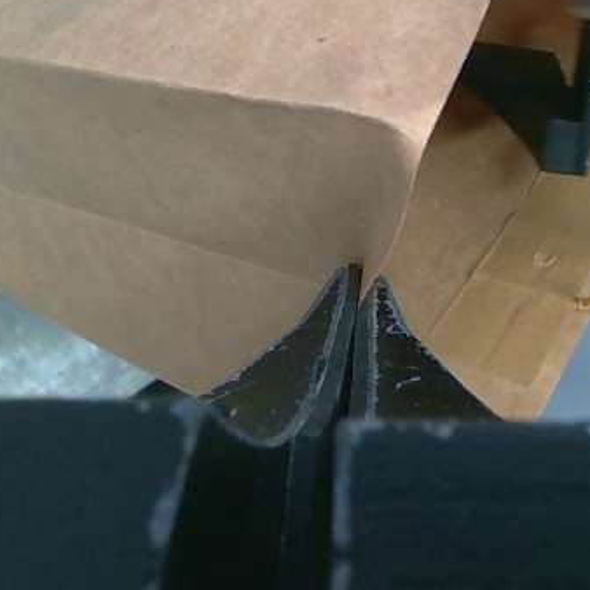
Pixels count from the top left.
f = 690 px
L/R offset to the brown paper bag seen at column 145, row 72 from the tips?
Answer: left: 4.4 centimetres
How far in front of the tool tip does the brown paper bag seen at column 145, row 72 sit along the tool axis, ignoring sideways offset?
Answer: ~2.7 centimetres
